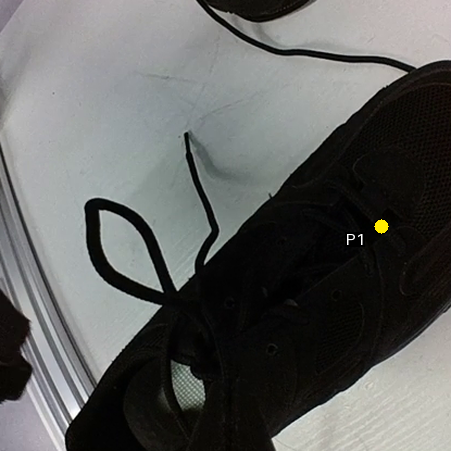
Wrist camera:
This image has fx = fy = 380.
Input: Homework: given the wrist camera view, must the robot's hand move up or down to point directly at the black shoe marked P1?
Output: up
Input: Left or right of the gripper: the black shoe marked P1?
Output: right
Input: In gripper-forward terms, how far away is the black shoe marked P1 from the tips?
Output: about 0.051 meters
